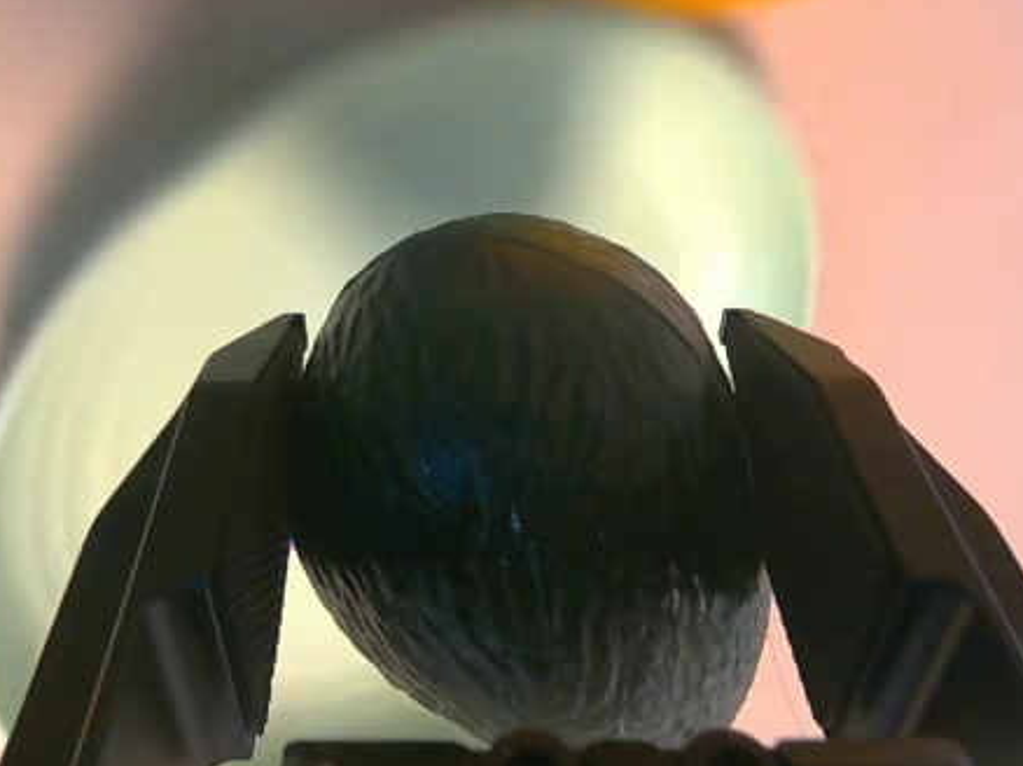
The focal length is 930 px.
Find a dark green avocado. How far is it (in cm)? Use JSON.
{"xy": [519, 477], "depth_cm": 9.2}
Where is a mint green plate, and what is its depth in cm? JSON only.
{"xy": [174, 339], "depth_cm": 17.0}
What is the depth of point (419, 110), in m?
0.171
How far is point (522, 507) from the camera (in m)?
0.092
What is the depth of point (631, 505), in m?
0.094
